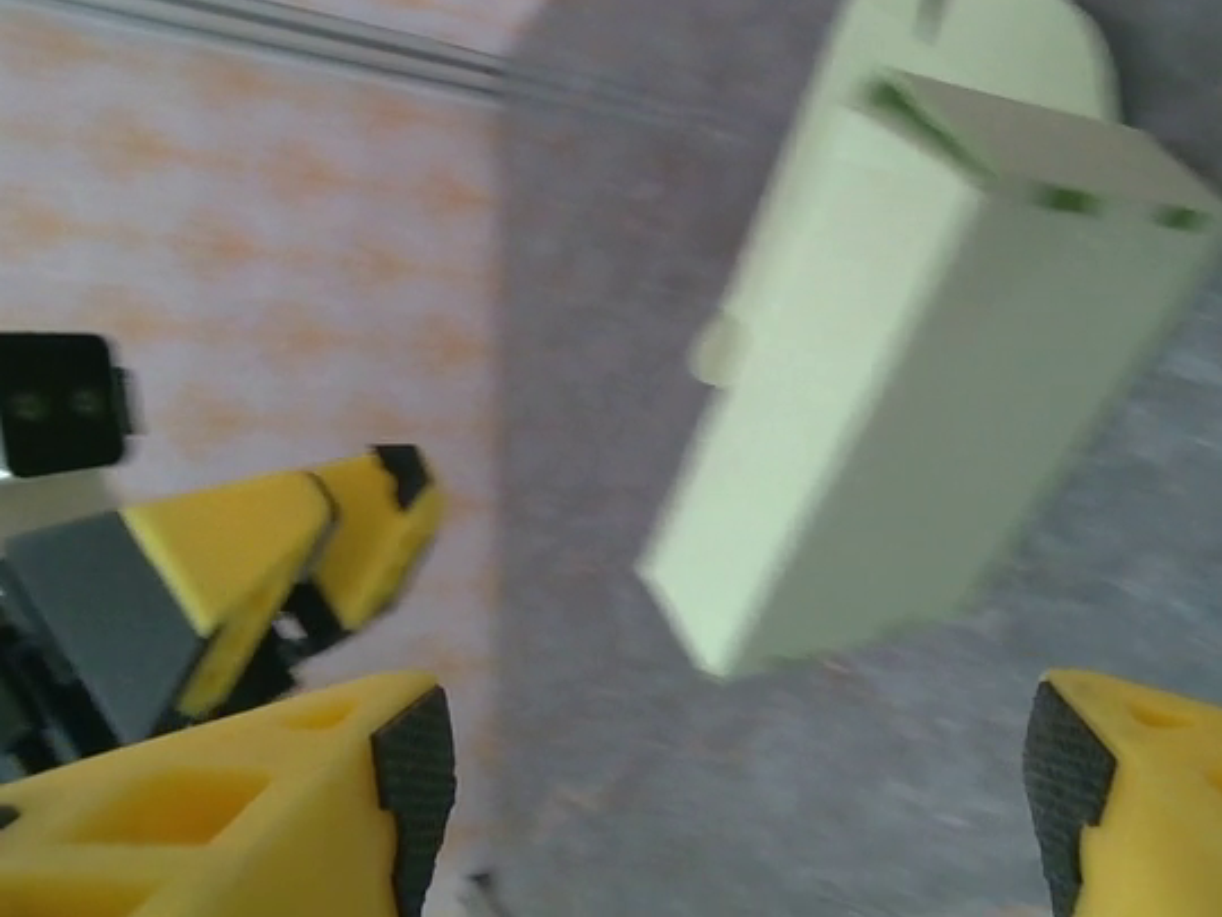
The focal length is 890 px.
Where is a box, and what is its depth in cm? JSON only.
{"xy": [928, 386], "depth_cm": 19.2}
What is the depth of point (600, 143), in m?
0.578
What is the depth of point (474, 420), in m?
0.809
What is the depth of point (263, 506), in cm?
21.2
